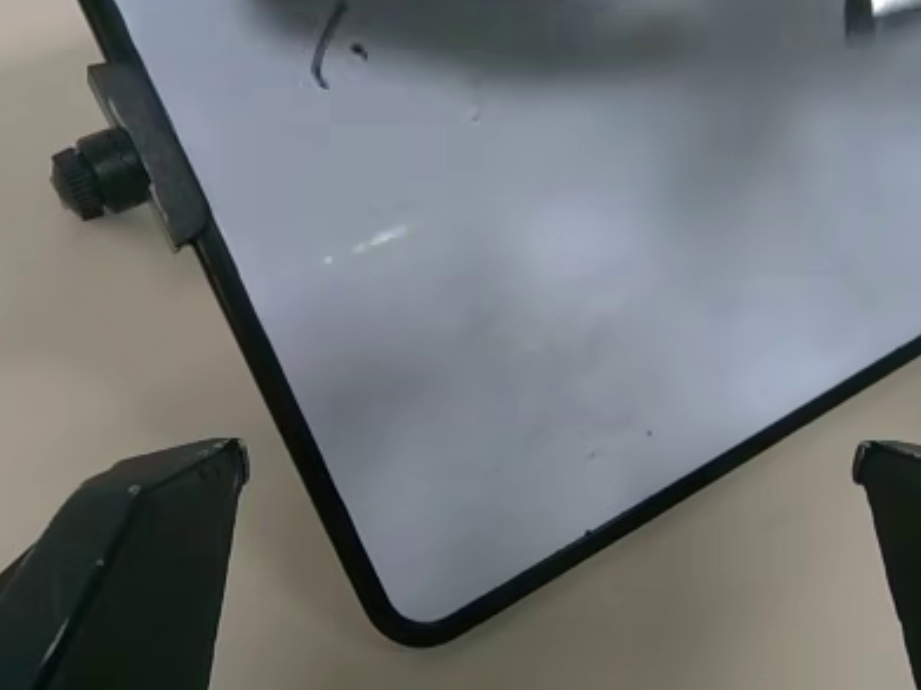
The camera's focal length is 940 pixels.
Measured across, the small black knob at pixel (100, 177) comes to 1.4 cm.
